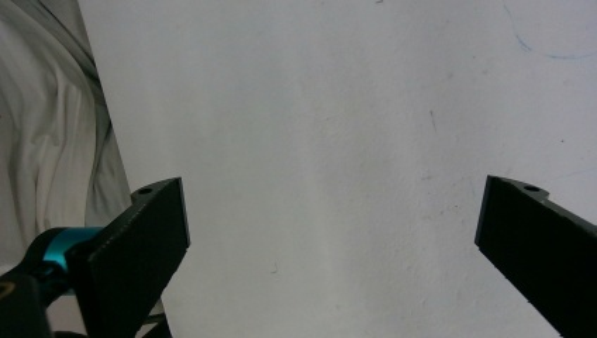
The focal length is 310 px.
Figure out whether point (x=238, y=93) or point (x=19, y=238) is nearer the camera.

Point (x=238, y=93).

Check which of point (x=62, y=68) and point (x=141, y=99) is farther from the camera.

Point (x=62, y=68).

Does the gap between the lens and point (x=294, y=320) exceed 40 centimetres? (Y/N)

N.

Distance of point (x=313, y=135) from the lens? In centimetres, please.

22.2 centimetres.

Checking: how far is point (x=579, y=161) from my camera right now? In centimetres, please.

19.8 centimetres.

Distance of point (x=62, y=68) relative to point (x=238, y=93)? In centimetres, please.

28.0 centimetres.

